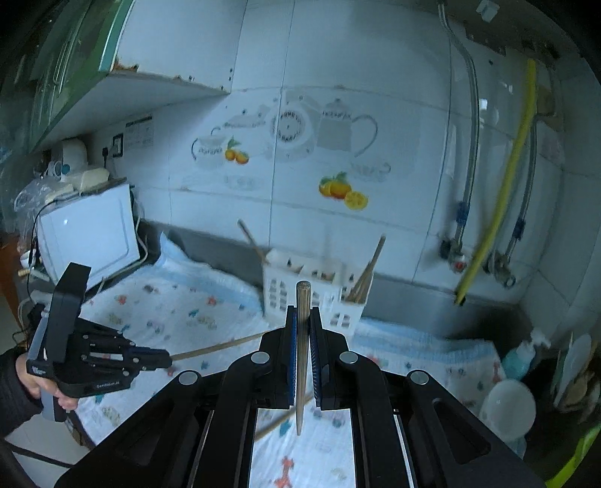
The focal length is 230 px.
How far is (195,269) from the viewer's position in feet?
1.866

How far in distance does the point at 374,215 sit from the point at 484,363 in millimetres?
389

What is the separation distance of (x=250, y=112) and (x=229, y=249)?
0.325m

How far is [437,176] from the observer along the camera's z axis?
359 millimetres

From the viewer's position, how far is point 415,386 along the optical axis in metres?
0.060

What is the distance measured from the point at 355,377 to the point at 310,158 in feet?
1.389

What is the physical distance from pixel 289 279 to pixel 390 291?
21.9cm

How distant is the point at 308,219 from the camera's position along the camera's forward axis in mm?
477

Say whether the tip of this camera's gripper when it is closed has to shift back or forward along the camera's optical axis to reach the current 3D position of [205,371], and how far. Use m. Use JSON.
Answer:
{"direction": "forward", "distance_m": 0.205}

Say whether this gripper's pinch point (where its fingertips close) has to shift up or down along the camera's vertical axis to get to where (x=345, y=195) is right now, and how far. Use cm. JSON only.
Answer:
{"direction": "up", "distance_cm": 15.3}

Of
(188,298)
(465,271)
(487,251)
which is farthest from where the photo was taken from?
(188,298)

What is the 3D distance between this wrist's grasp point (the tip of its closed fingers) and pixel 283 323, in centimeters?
34.1

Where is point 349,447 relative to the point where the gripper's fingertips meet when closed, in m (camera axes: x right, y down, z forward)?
(0.070, 0.235, 0.108)

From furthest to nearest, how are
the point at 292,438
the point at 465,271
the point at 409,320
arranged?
the point at 409,320 > the point at 465,271 > the point at 292,438

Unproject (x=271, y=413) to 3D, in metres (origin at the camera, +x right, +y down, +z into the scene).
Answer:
(-0.042, 0.235, 0.284)

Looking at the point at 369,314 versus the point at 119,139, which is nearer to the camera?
the point at 369,314

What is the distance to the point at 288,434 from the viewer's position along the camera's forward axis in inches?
10.04

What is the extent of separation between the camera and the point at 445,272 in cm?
42.2

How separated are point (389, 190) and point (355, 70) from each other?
0.248 m

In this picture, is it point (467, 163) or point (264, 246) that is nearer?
point (467, 163)

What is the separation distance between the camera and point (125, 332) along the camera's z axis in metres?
0.363

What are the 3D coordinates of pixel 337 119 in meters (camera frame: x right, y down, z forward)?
(0.072, -0.255, 0.377)

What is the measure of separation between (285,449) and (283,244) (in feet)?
1.339

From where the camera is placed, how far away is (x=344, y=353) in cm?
8.2

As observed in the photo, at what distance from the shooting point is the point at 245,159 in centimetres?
46.5

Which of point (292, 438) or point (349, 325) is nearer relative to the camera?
point (292, 438)

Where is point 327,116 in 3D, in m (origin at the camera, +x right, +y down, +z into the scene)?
(0.052, -0.263, 0.380)
